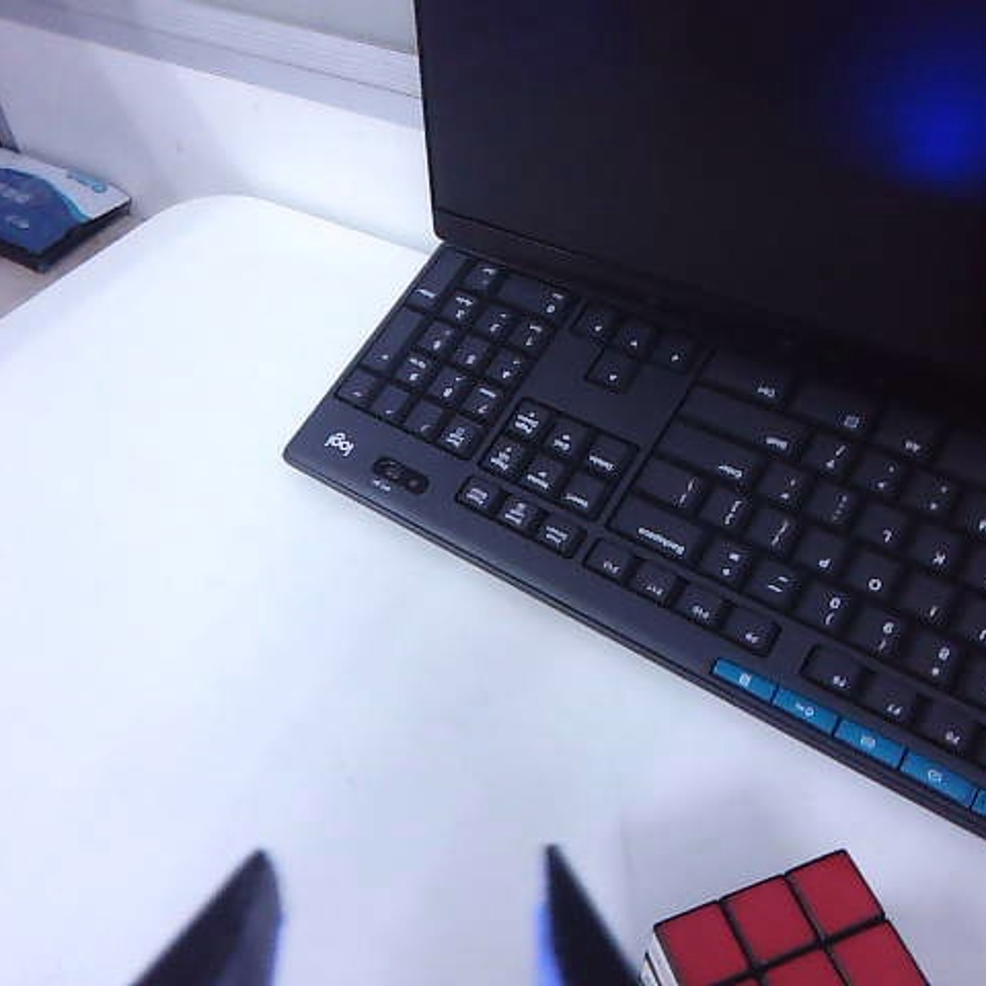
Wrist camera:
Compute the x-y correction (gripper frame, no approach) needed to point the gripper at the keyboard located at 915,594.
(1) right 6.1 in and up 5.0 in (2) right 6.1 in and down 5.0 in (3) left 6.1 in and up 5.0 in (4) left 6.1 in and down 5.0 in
(2)
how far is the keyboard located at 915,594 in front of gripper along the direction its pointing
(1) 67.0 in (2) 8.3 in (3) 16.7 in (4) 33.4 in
(2)
